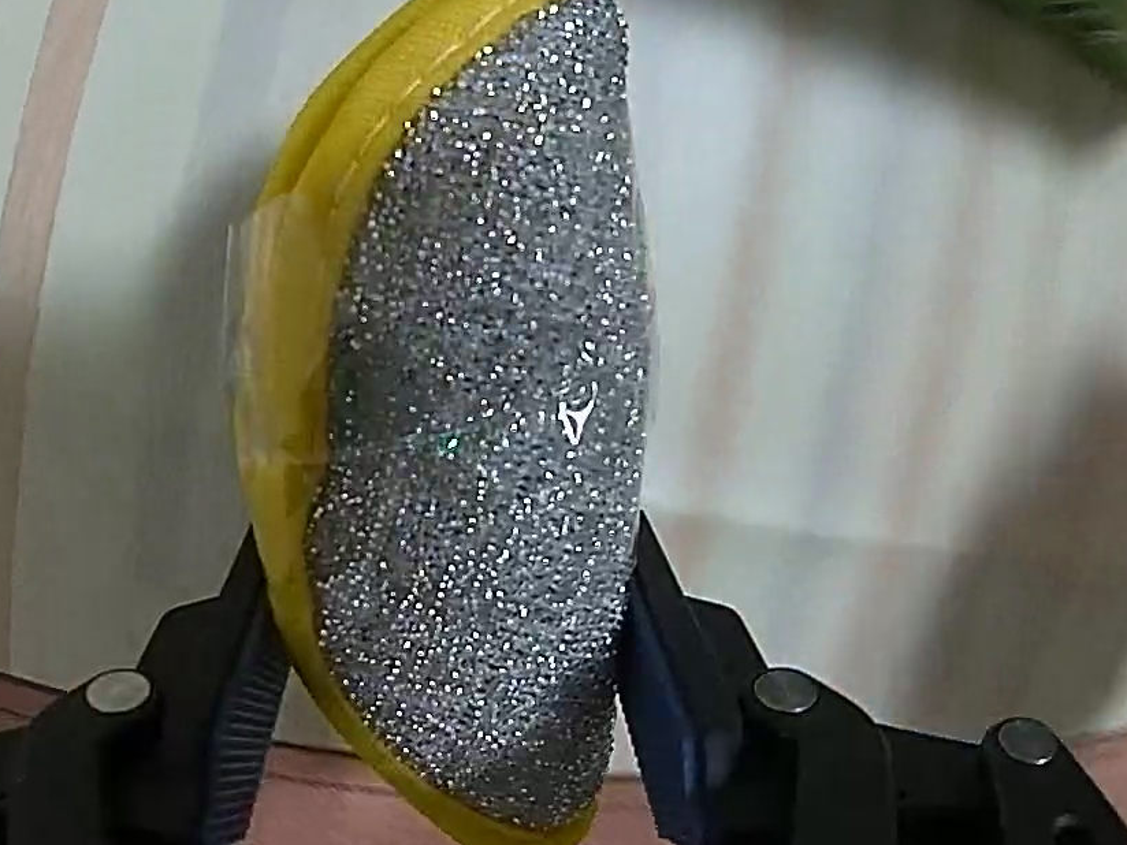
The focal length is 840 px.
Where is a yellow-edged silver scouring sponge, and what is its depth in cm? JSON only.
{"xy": [480, 439], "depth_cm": 8.1}
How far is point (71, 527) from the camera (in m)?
0.175
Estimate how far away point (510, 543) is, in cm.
8.4
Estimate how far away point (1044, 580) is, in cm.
21.1
